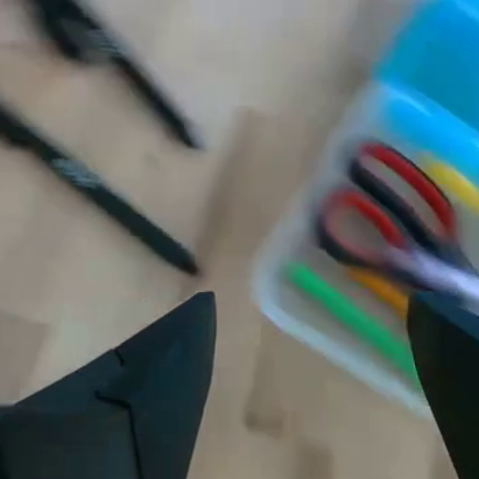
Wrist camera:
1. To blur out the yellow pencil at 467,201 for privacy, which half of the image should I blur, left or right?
right
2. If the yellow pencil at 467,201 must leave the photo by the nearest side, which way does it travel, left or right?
right
